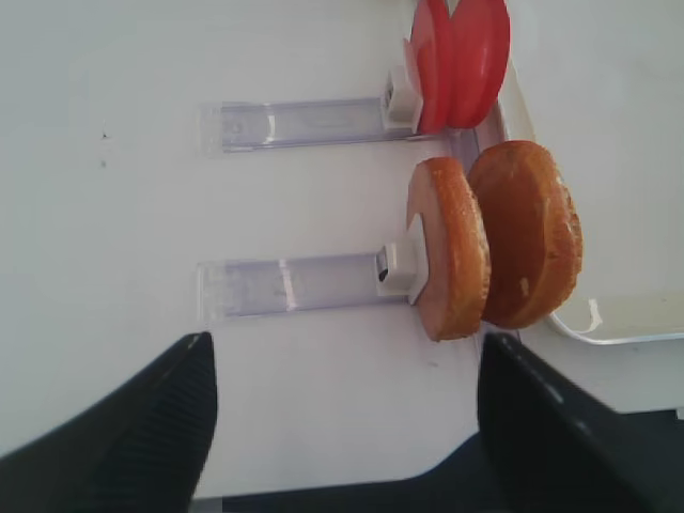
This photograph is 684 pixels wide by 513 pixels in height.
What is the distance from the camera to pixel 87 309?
0.307 meters

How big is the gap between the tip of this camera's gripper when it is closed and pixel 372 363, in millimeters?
187

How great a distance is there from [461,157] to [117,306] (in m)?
0.234

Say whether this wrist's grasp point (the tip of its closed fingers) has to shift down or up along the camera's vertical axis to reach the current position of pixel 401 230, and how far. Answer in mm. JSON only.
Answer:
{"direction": "up", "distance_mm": 30}

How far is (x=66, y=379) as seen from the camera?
0.964 ft

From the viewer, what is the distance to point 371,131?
35.7 centimetres

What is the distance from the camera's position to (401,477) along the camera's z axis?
0.928 ft

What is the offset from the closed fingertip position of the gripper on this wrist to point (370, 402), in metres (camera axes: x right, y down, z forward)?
(0.014, 0.067, 0.173)

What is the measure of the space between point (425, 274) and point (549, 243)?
61 millimetres

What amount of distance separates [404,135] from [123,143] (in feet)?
0.611

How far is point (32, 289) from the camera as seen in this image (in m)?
0.310

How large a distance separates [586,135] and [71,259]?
0.345 metres

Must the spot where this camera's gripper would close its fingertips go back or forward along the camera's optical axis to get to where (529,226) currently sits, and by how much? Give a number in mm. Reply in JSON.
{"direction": "forward", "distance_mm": 122}

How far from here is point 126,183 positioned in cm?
33.6

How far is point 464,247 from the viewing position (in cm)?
22.5

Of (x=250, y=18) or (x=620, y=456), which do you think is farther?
(x=250, y=18)

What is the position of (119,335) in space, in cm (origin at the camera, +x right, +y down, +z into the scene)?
(-12.9, 5.8, 30.3)

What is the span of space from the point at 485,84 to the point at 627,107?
0.142m

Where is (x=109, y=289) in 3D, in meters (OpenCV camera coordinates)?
(-0.138, 0.033, 0.312)

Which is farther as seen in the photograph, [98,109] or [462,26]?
[98,109]

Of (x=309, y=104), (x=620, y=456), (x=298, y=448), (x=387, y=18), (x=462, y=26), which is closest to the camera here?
(x=620, y=456)

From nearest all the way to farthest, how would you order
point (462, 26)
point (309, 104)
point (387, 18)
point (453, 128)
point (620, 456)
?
point (620, 456), point (462, 26), point (453, 128), point (309, 104), point (387, 18)

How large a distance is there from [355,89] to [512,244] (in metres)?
0.173

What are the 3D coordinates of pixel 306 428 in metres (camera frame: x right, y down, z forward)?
(-0.020, 0.107, 0.289)

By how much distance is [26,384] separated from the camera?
11.51 inches

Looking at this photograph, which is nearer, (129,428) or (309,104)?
(129,428)

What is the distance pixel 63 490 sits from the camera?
61 mm
